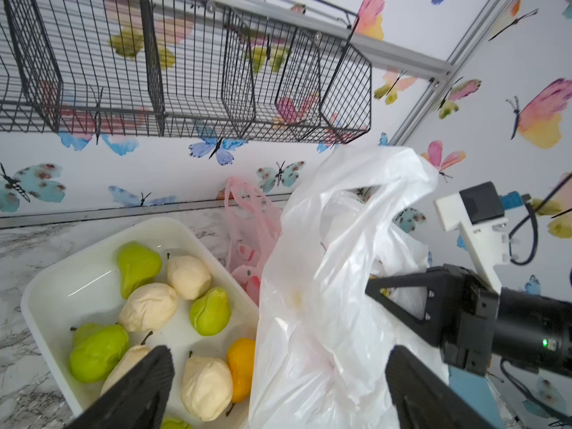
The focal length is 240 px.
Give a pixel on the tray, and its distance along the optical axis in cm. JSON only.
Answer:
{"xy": [77, 286], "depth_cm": 39.8}

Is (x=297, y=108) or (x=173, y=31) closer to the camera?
(x=173, y=31)

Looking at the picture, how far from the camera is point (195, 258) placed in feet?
1.462

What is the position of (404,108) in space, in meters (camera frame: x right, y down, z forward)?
(0.332, -0.279, 0.696)

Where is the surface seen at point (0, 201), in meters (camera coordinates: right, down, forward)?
(-0.521, -0.022, 0.416)

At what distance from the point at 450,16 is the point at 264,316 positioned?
2.264 ft

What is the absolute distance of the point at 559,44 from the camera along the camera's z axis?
491 mm

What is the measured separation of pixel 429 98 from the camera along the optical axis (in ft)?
2.239

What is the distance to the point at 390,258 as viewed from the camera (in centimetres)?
23.8

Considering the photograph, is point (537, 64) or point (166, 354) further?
point (537, 64)

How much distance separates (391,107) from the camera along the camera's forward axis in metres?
0.675

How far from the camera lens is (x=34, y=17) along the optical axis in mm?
267

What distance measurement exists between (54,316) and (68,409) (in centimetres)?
12.9

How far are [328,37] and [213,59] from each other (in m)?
0.204

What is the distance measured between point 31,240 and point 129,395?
55.4cm

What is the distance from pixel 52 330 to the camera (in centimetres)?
33.4

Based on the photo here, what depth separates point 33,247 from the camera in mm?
416

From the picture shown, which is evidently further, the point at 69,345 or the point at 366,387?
the point at 69,345
